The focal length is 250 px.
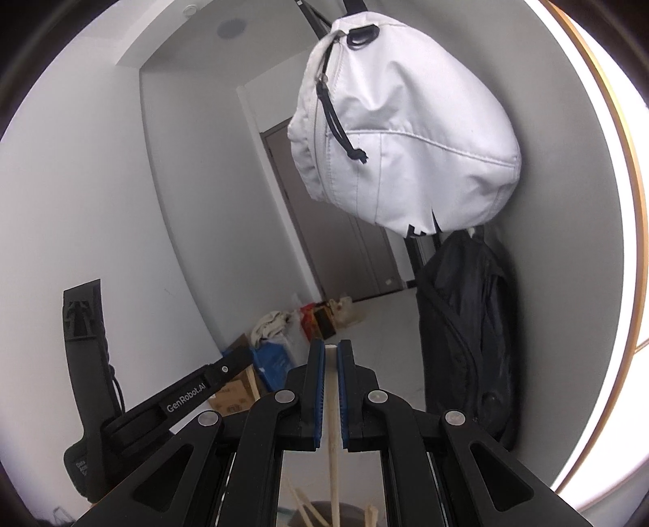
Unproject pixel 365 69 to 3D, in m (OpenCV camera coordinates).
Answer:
(0.028, -0.174, 0.148)

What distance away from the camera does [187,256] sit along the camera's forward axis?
4.219ft

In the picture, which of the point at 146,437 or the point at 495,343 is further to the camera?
the point at 495,343

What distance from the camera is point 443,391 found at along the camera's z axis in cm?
28.2

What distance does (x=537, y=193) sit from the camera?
0.15m

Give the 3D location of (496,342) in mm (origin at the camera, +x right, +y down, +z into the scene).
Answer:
(203, 75, 253)

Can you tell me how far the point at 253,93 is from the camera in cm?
211.4

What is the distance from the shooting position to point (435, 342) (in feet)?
0.96

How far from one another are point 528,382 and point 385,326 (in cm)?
158.2

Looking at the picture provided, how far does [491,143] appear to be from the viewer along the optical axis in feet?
0.47

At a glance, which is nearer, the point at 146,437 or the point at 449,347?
the point at 146,437

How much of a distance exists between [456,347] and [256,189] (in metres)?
2.27

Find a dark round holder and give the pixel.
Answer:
(325, 514)

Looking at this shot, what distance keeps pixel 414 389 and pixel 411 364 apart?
0.667ft

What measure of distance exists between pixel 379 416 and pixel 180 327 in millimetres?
1313

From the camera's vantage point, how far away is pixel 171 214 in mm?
1217

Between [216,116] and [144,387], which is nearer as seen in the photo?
[144,387]

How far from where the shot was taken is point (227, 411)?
1.04 metres
